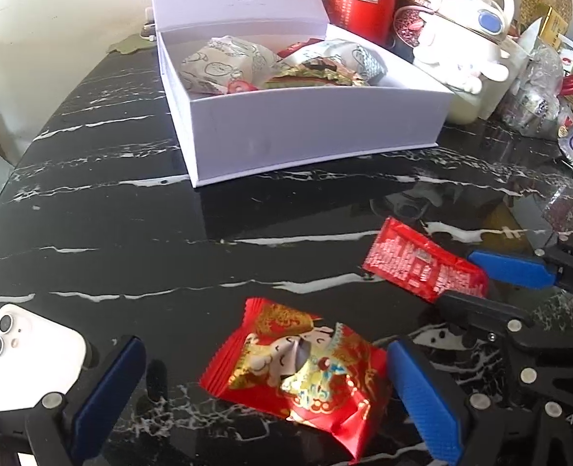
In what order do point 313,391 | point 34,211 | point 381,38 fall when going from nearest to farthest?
1. point 313,391
2. point 34,211
3. point 381,38

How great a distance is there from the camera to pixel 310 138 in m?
0.194

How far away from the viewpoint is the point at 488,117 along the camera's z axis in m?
0.358

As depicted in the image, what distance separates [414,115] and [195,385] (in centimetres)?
23.9

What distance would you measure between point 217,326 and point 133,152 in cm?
15.6

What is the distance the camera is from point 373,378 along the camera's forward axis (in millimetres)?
99

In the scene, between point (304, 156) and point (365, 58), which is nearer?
point (304, 156)

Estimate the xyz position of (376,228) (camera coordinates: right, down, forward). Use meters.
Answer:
(0.055, -0.003, 0.179)

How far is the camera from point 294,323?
0.370 feet

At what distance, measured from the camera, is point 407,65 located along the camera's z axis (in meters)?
0.252

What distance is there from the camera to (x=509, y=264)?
5.45 inches

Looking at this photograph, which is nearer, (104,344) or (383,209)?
(104,344)

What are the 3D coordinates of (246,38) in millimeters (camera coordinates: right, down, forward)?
(-45, -240, 312)

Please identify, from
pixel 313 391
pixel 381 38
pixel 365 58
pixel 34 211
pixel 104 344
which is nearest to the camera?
pixel 313 391

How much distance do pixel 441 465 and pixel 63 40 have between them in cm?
83.6

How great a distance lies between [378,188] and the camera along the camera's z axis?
0.204 m

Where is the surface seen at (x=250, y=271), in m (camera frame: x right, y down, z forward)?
(-0.018, 0.019, 0.151)

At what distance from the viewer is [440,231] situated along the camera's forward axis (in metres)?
0.185

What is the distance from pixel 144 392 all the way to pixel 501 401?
18.2 centimetres

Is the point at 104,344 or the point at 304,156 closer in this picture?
the point at 104,344

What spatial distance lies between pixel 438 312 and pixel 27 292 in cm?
23.3

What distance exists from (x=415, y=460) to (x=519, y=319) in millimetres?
78

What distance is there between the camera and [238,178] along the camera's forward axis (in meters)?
0.194
